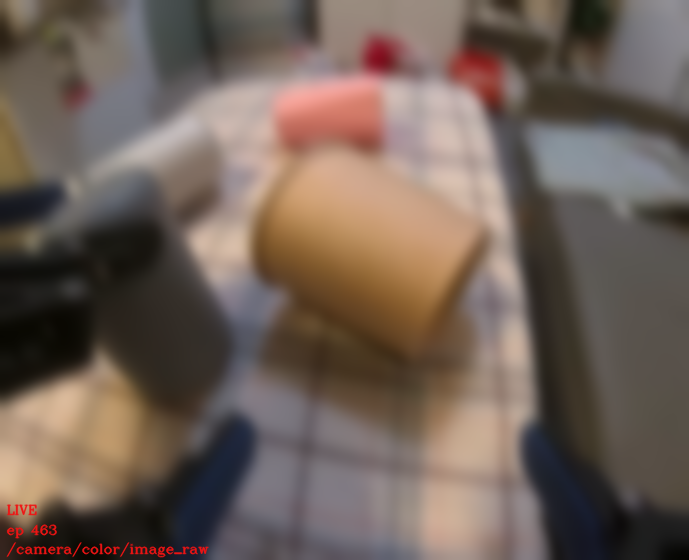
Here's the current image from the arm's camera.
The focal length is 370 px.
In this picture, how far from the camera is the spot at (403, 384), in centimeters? 17.8
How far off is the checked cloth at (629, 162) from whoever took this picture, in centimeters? 61.7
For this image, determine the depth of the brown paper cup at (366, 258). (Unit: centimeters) 14.6
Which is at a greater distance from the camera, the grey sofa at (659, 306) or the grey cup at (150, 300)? grey sofa
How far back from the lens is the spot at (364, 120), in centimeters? 29.9
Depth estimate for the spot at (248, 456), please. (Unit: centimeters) 9.6
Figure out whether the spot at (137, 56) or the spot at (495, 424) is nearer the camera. spot at (495, 424)
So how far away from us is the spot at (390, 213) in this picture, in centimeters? 14.8
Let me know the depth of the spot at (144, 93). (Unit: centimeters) 128.1
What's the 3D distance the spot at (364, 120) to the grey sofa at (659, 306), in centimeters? 52.6
